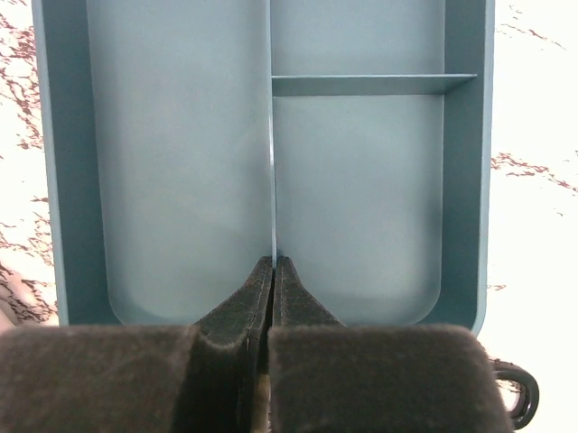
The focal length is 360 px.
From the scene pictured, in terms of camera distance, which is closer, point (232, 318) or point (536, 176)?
point (232, 318)

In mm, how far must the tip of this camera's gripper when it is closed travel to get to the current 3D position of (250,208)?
26

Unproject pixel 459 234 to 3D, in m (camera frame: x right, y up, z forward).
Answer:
(0.069, -0.006, 0.145)

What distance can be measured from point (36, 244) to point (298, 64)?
0.14 m

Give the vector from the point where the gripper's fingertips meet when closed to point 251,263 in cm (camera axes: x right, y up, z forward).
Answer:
(-1.1, 0.0, 0.5)

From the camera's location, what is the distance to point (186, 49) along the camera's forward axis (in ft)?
0.47

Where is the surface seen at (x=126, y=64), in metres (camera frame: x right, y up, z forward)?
(-0.068, 0.063, 0.144)

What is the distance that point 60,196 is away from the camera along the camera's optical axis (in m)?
0.13

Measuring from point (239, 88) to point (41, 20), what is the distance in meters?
0.07

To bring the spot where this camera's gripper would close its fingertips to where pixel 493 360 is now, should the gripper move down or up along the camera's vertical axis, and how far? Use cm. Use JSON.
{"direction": "down", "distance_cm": 4.7}

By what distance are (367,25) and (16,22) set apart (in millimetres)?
142

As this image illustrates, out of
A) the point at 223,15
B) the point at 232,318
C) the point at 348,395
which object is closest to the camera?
the point at 348,395

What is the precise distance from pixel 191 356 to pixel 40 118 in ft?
0.51

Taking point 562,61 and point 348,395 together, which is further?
point 562,61

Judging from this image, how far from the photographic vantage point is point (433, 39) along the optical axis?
0.483ft

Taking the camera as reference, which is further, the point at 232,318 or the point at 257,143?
the point at 257,143

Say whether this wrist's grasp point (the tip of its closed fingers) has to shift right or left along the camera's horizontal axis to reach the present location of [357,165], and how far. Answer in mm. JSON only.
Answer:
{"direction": "right", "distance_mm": 34}

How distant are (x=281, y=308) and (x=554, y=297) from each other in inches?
5.77

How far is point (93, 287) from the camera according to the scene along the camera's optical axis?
0.466 feet

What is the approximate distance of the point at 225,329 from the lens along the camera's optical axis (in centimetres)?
7.5

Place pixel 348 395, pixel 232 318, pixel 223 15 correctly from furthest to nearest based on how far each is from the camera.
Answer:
pixel 223 15
pixel 232 318
pixel 348 395

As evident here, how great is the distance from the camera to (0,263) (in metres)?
0.15

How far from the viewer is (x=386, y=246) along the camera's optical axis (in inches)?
6.12

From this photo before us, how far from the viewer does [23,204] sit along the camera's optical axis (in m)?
0.15

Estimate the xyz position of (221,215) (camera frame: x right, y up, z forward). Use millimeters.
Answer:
(-30, 1, 151)

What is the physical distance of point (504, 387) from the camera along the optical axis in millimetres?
167

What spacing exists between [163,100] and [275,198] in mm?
62
